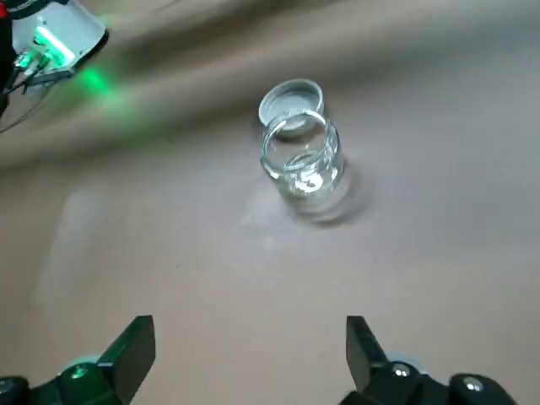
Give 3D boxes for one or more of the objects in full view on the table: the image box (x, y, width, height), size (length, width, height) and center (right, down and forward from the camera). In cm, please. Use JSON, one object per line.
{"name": "clear glass jar", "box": [261, 110, 84, 90], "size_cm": [10.7, 7.9, 6.9], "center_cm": [3.4, -6.2, 36.2]}

